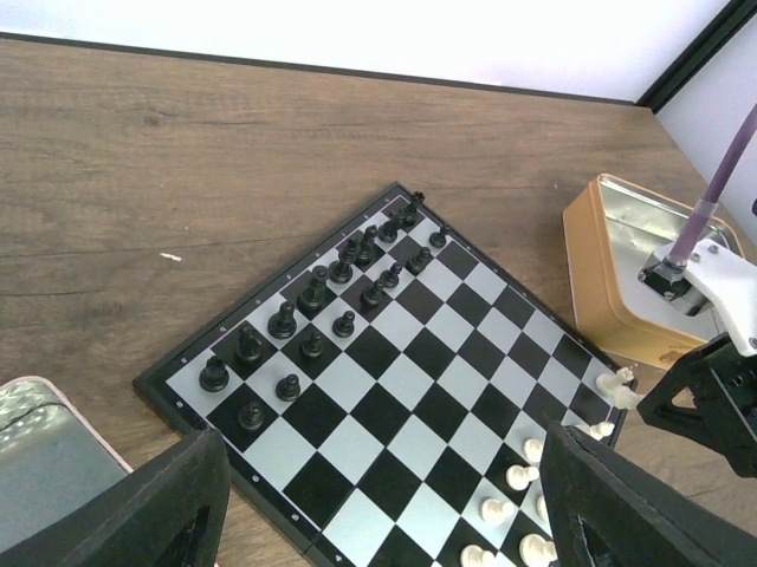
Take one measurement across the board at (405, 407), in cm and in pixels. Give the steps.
Physical span ~ 25.0 cm
Opposite edges: (273, 278), (534, 532)
Apparent span = sqrt((534 - 273)**2 + (532 - 278)**2) = 364 px
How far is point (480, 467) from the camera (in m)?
0.316
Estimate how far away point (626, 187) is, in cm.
49.9
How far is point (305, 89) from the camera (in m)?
0.493
